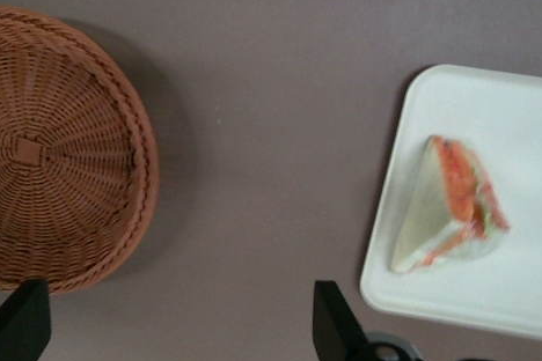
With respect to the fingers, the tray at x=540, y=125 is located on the right.
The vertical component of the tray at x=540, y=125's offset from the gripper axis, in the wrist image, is 0.9in up.
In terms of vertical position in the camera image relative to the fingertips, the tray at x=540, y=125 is further up.
